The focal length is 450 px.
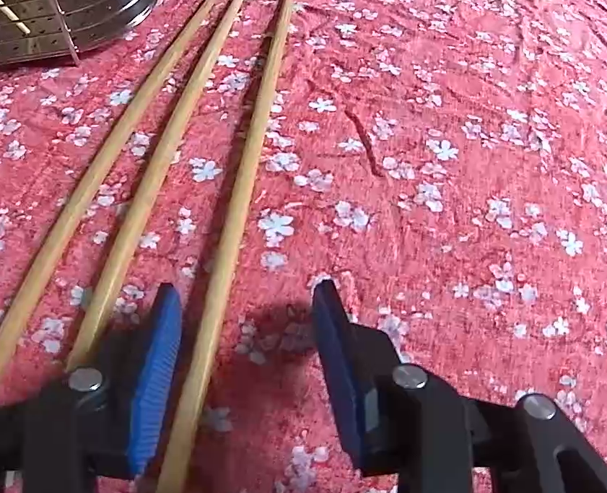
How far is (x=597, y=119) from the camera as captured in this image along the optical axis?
0.621 ft

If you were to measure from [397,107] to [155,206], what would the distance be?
10.7cm

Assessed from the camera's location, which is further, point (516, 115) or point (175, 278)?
point (516, 115)

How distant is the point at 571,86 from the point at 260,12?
0.178 meters

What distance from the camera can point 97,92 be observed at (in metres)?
0.175

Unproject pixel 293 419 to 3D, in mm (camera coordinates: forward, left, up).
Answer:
(113, 2, -47)

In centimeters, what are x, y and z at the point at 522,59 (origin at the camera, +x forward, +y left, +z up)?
(20.9, -12.5, 9.8)

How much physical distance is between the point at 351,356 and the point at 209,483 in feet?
0.177

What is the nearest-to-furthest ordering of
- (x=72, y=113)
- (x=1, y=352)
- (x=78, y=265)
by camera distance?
(x=1, y=352) → (x=78, y=265) → (x=72, y=113)

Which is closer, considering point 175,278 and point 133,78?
point 175,278

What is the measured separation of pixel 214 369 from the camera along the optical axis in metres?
0.119

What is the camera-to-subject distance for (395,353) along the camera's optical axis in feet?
0.291

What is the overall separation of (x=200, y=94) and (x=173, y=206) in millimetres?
56

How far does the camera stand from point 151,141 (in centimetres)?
16.1

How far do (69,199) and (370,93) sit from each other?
131 mm

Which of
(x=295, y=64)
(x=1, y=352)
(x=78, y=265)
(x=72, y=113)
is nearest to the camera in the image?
(x=1, y=352)

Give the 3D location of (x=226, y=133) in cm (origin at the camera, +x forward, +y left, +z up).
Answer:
(16.5, 3.0, 4.3)

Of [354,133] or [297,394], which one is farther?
[354,133]

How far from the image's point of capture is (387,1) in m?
0.228

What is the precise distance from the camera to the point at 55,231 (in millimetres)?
132

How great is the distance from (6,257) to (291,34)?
6.57 inches

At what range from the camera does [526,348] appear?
0.126 m

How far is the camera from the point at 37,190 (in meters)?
0.145
